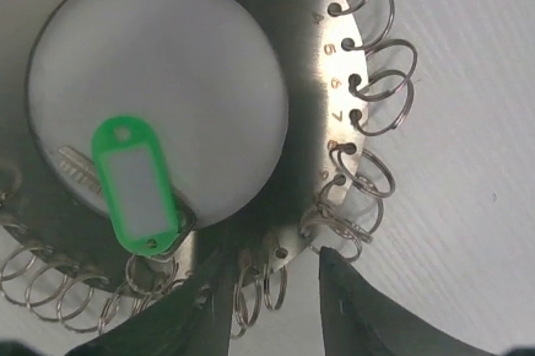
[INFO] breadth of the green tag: 0.9 inches
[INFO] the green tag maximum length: 2.0 inches
